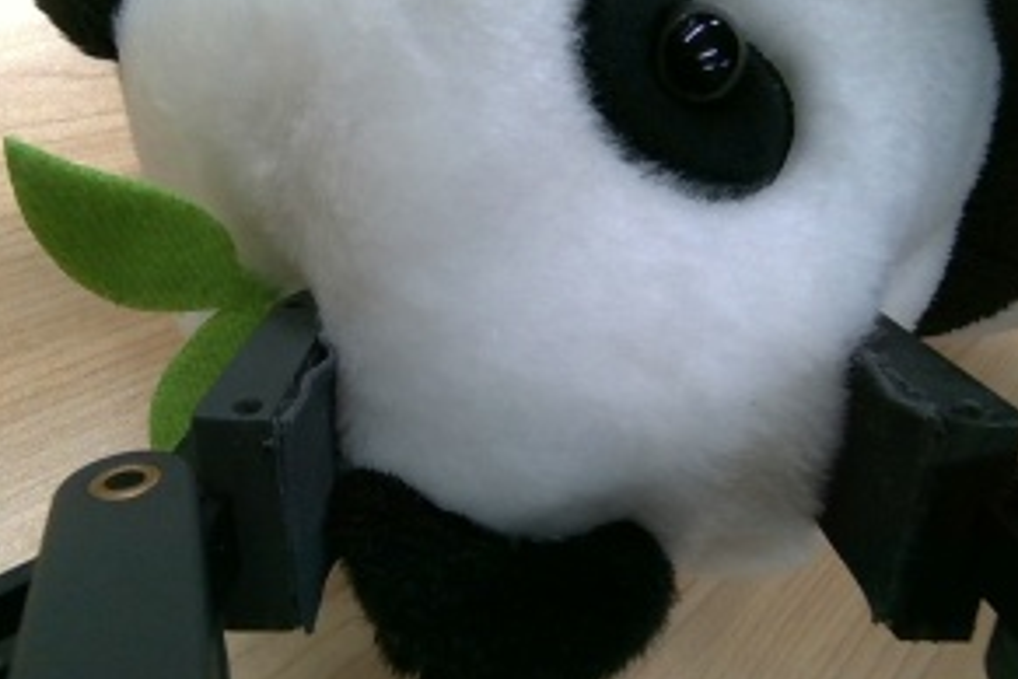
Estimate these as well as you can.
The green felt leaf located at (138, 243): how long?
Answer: 0.033 meters
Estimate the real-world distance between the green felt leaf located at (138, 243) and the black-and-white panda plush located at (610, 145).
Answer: 0.061 meters
